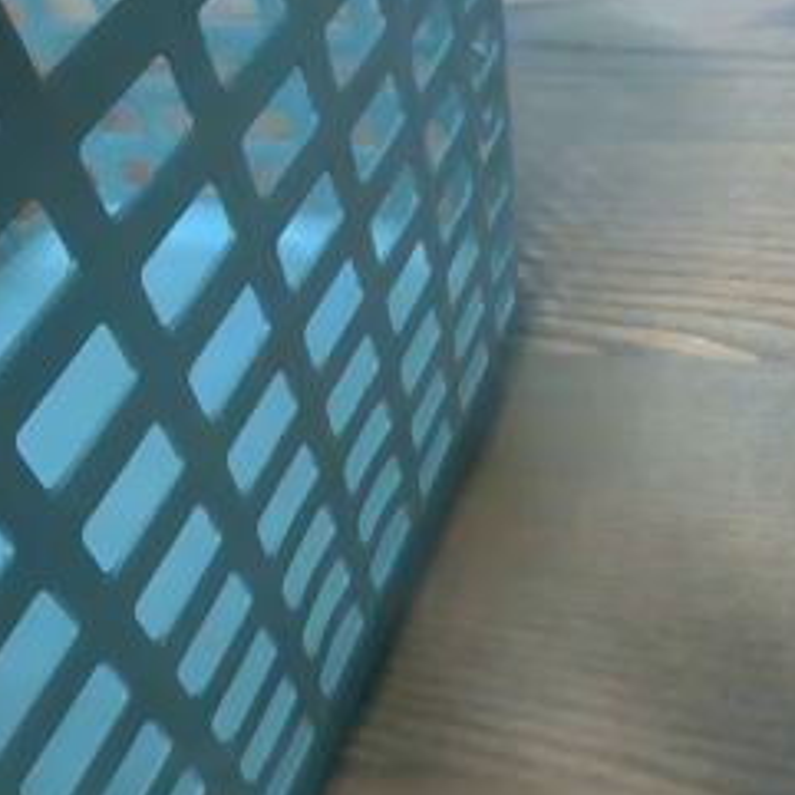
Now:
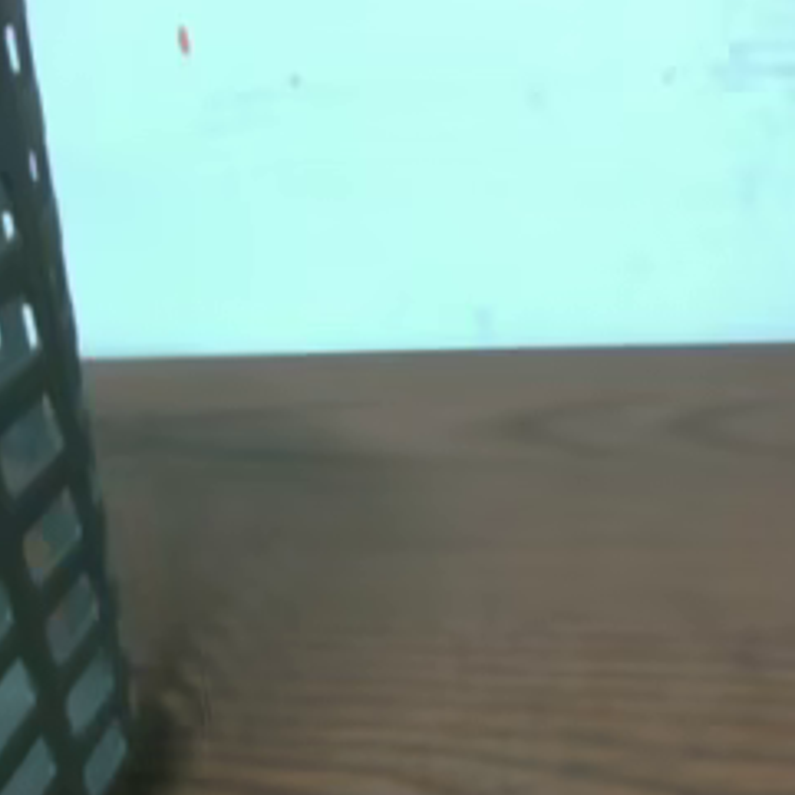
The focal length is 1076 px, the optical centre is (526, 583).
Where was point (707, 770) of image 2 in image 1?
out of view
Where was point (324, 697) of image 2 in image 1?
[643, 270]
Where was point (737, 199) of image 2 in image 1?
out of view
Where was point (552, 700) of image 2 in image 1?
out of view
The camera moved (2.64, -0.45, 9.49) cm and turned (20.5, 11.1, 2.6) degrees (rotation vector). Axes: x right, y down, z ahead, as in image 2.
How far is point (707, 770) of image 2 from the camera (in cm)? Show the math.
In image 1: out of view, so can't triangulate
Depth by eye ~ 33.2 cm
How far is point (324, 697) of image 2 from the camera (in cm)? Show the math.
In image 1: (643, 270)
Lens distortion: small
Without the rotation = (643, 270) rotated by (-20.5, -11.1, -2.6) degrees = (426, 665)
Disparity in x = 426 - 324 = 102 px
Pixels from centre = 426 - 526 = -100 px
Depth = (focal length * move right - pixels from centre * move ahead) / disparity = (1076 * 2.64 - (-100) * 9.49) / 102 = (2840.64 - (-949)) / 102 = 3789.64 / 102 = 37.2 cm
